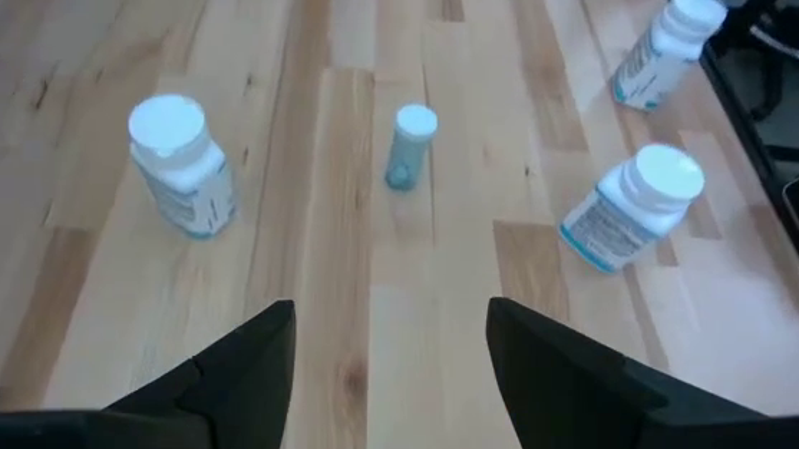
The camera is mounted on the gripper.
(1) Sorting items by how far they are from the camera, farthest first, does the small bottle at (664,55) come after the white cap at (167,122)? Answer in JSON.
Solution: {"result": "no"}
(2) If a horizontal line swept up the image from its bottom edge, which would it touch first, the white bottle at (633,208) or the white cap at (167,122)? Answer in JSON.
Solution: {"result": "the white bottle"}
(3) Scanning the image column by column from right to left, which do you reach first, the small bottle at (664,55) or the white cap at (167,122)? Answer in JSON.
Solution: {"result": "the small bottle"}
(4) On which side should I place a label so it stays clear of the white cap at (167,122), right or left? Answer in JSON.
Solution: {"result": "right"}
